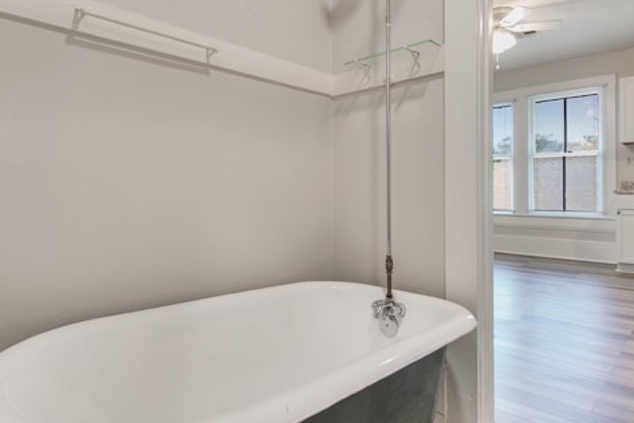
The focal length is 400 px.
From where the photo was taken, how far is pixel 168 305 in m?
1.29

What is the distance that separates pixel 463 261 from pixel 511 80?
4.78 meters

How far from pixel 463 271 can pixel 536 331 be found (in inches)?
56.1

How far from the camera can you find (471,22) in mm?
1401

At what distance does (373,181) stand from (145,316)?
1.06m

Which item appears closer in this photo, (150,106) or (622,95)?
(150,106)

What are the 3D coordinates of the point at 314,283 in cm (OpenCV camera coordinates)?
(-1, 28, 159)

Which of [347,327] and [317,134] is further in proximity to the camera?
[317,134]

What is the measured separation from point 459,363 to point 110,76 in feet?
5.04

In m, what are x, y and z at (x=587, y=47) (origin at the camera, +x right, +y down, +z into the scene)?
(2.99, -1.82, 4.44)

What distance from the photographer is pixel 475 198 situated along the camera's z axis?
1.41 m

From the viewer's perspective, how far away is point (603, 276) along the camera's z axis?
4.04 metres

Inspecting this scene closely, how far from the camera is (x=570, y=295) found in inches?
131

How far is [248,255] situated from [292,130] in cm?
59

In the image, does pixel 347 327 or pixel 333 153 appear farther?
pixel 333 153

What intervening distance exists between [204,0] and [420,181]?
1062 millimetres

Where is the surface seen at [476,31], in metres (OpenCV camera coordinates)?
(0.55, -0.63, 1.39)

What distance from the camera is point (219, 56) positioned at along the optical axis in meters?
1.49

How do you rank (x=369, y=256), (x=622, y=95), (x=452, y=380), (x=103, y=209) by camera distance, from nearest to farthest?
(x=103, y=209), (x=452, y=380), (x=369, y=256), (x=622, y=95)

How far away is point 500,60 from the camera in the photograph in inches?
192

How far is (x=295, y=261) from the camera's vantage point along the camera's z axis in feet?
5.94

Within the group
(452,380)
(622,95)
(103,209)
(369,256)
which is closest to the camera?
(103,209)

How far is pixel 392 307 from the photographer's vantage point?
4.63 feet
